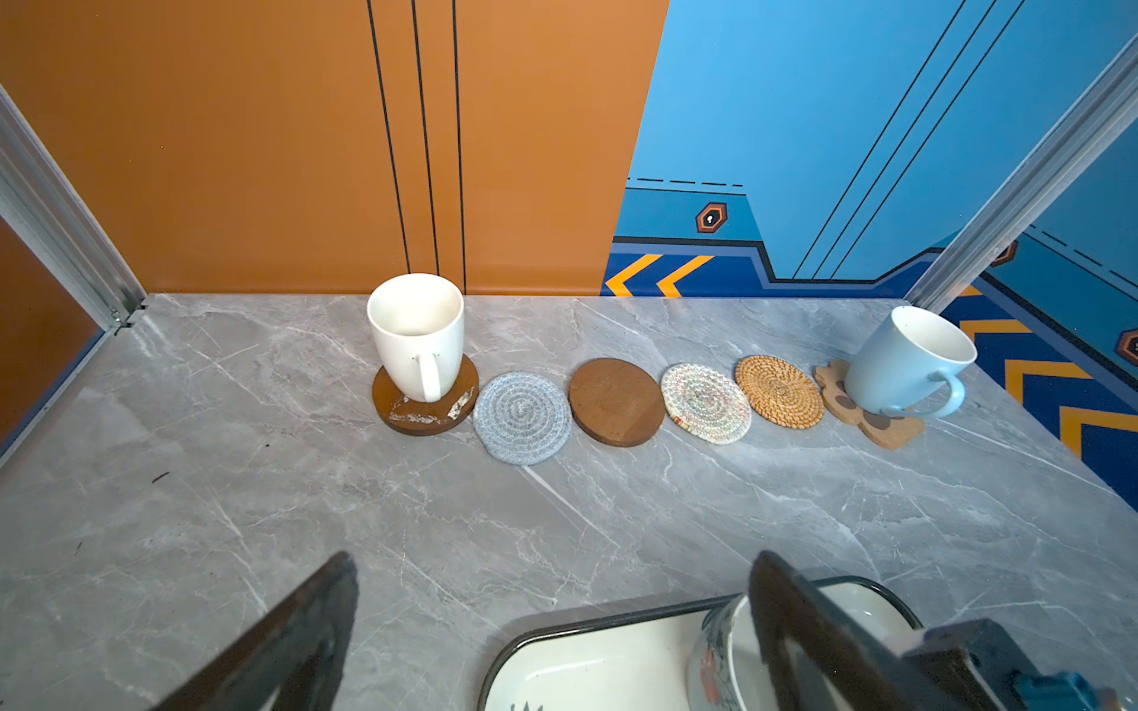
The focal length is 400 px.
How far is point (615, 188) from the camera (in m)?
0.50
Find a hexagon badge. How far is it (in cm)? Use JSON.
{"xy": [713, 215], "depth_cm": 55.2}
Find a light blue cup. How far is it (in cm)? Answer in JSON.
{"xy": [914, 354], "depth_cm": 41.6}
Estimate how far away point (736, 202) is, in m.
0.54
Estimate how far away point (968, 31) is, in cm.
44.2
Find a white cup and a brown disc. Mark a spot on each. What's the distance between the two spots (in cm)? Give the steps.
White cup: pixel (416, 309), depth ≈ 39.5 cm
Brown disc: pixel (614, 393), depth ≈ 45.0 cm
Difference across the image ≈ 22.0 cm
Depth difference = 45.0 - 39.5 = 5.5 cm
Distance = √(difference across the image² + depth difference²) = √(22.0² + 5.5²) = 22.7 cm
